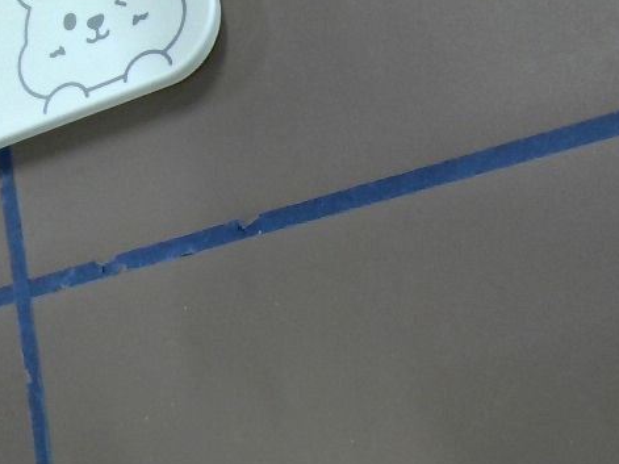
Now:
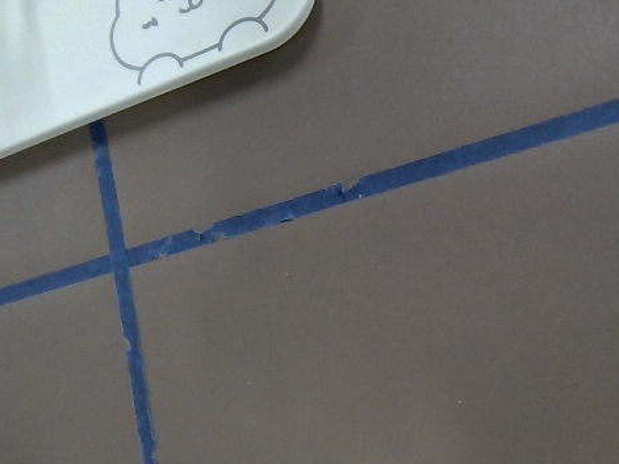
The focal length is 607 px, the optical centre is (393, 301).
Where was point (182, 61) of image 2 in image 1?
[87, 91]
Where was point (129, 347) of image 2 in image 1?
[29, 380]
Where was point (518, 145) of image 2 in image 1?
[412, 186]
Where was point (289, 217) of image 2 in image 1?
[190, 251]
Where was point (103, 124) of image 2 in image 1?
[8, 151]
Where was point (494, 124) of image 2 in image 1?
[390, 164]
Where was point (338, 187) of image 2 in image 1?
[238, 222]
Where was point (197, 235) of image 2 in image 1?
[99, 267]
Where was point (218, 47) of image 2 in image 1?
[124, 79]
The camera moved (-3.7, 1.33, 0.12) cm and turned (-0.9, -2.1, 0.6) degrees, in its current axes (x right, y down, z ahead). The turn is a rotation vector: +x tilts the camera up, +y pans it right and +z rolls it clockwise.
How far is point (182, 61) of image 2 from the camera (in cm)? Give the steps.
In image 1: (87, 91)
Lens distortion: small
With the camera's turn undone = (87, 91) rotated by (0.9, 2.1, -0.6) degrees = (111, 87)
Shift in x = 111 - 182 = -71 px
Pixels from centre = 111 - 393 = -282 px
Depth = (focal length · move right - pixels from centre · move ahead) / shift = (607 · (-3.7) - (-282) · 0.12) / (-71) = (-2245.9 - (-33.84)) / (-71) = -2212.06 / (-71) = 31.2 cm
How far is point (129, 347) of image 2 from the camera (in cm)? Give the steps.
In image 1: (29, 380)
Lens distortion: small
With the camera's turn undone = (29, 380) rotated by (0.9, 2.1, -0.6) degrees = (60, 372)
Shift in x = 60 - 129 = -69 px
Pixels from centre = 60 - 393 = -333 px
Depth = (focal length · move right - pixels from centre · move ahead) / shift = (607 · (-3.7) - (-333) · 0.12) / (-69) = (-2245.9 - (-39.96)) / (-69) = -2205.94 / (-69) = 32.0 cm
